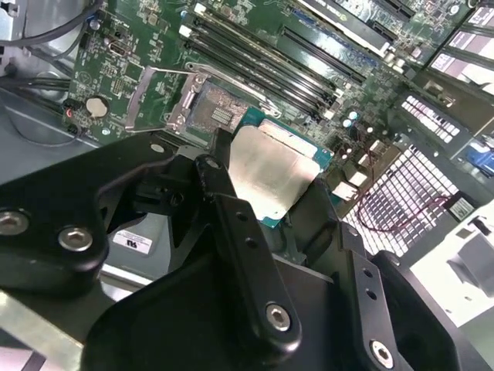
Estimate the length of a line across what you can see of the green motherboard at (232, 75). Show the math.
Physical size ≈ 29.7 cm
Edge pixels: (73, 75), (413, 75)
Size in the image = 413 − 73 = 340 px
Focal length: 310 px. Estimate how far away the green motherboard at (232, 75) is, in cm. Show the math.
Depth = focal length × physical size ÷ size in the image = 310 × 29.7 ÷ 340 = 27.1 cm
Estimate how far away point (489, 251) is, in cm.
29.2
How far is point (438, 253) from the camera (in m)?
0.203
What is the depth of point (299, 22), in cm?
26.3
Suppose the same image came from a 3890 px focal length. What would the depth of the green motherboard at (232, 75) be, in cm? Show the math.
Depth = focal length × physical size ÷ size in the image = 3890 × 29.7 ÷ 340 = 339.8 cm
